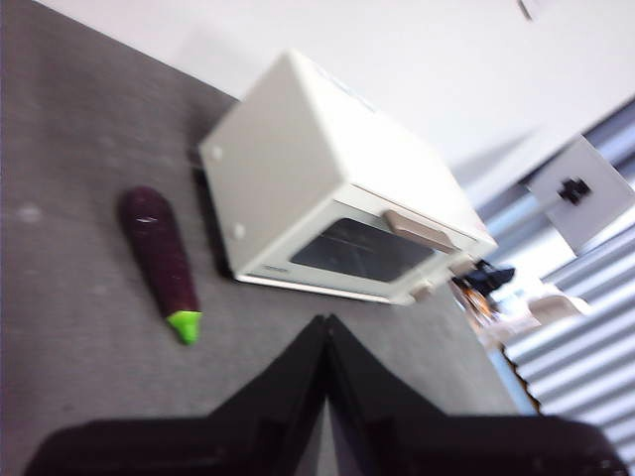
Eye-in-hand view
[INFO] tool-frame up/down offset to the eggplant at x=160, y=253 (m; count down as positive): 0.09
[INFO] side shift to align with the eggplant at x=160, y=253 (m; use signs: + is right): -0.16
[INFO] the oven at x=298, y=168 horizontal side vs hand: left
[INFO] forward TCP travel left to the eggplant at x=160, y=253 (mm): 285
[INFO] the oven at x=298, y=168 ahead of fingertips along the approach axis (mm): 336
